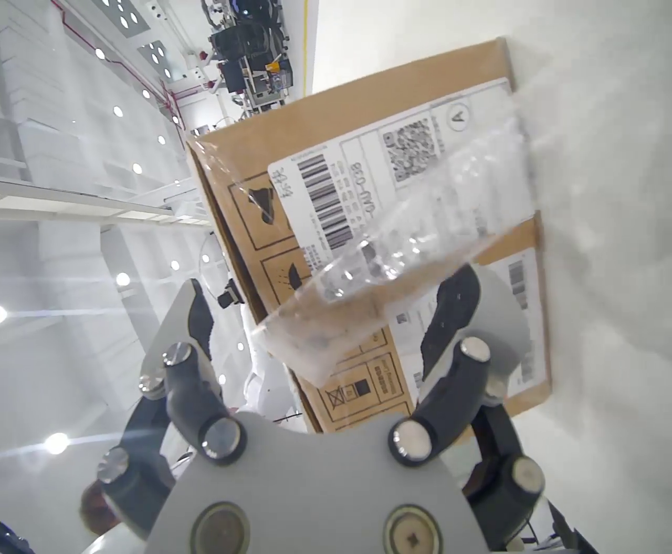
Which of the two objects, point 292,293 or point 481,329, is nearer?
point 481,329

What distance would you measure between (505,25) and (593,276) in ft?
0.432

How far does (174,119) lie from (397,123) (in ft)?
24.677

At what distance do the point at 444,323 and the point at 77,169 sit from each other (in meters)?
5.431

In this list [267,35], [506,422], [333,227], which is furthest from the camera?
[267,35]

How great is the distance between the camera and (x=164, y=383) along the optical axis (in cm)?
7.6

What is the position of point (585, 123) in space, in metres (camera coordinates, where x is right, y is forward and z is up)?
(0.110, 0.094, 0.061)

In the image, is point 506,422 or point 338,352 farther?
point 338,352

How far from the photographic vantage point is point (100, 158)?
13.081 ft

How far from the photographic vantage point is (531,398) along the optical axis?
16.4cm

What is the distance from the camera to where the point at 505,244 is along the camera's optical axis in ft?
0.435

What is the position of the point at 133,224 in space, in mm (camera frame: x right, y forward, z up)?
(-3693, 4639, 832)

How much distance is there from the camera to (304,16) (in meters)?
2.325

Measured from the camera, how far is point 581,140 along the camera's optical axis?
0.099 m

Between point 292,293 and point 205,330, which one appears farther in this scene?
point 292,293

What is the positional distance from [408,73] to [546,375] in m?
0.204

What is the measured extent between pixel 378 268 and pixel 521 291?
9.0cm

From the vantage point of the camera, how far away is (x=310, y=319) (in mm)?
128

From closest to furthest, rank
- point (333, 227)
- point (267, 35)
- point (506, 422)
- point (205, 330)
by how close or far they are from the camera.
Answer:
point (506, 422), point (205, 330), point (333, 227), point (267, 35)

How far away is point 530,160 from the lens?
0.123 meters

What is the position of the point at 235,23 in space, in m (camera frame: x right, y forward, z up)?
(-1.281, 3.283, 3.447)

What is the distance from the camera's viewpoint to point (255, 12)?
3.234 metres

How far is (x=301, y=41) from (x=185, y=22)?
3.113 m
